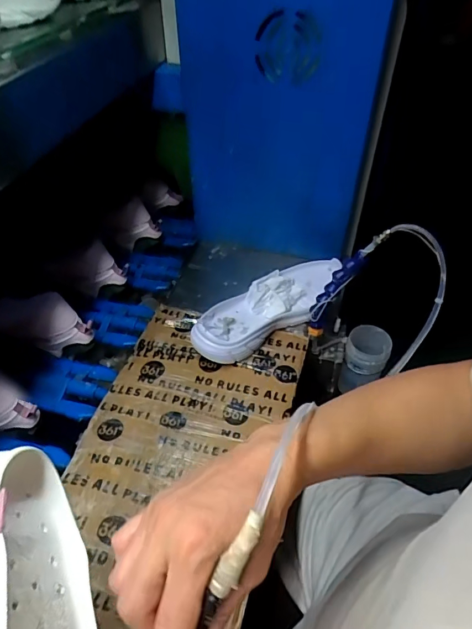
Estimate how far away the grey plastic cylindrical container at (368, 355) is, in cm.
76.1
